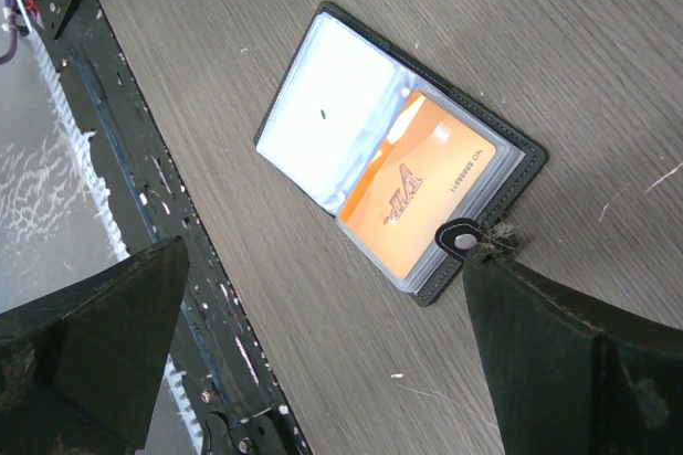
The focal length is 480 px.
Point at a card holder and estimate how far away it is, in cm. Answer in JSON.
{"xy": [408, 126], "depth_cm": 24.6}
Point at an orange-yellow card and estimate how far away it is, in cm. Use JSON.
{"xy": [433, 156], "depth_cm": 23.7}
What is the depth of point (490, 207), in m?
0.227
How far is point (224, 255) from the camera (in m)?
0.360
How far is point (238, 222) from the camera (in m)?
0.349
